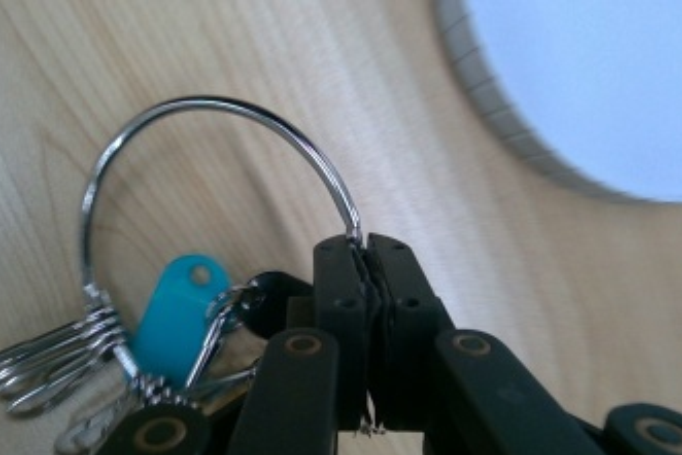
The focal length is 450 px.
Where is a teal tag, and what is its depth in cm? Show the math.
Position in the image: (174, 313)
Endpoints: (152, 372), (206, 257)
Size in pixels = sqrt((206 - 152)^2 + (372 - 257)^2) = 127 px
Physical size: about 3.9 cm
Depth = focal length * physical size / size in pixels = 450 * 3.9 / 127 = 13.8 cm
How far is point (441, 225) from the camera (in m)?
0.154
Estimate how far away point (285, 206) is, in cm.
14.3
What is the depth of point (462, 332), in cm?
7.5
